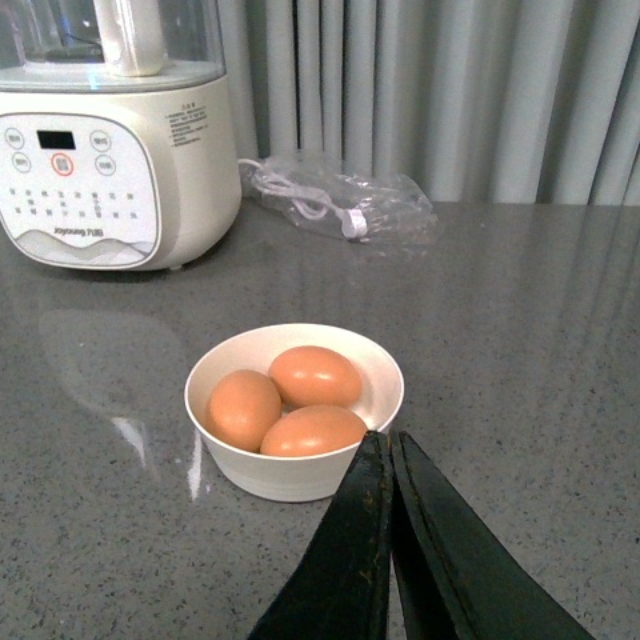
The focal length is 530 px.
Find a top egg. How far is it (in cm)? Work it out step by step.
Position in the image: (310, 374)
Edge pixels: (270, 376), (360, 376)
Size in the image = 360 - 270 = 90 px
Real size: about 5.4 cm
Depth = focal length * real size / size in the image = 530 * 5.4 / 90 = 31.8 cm
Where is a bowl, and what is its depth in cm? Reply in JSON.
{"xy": [307, 479], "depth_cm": 25.8}
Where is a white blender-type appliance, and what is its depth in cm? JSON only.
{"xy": [108, 152], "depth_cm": 41.9}
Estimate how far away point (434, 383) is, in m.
0.370
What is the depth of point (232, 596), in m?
0.235
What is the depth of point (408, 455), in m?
0.091
